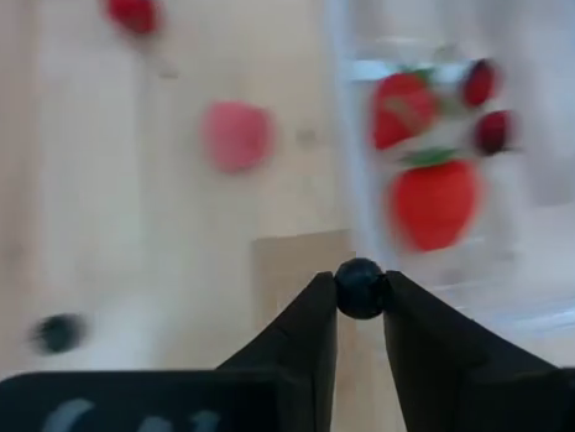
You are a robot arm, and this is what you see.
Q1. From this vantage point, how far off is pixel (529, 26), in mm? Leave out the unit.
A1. 231

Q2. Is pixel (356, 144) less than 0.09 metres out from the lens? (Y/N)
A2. N.

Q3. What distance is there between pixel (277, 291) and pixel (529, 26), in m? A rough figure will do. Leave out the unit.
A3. 0.22

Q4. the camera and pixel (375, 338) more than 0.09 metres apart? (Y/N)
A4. Y.

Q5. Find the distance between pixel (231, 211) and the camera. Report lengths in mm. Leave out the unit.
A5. 187

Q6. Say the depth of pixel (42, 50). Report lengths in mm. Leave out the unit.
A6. 195

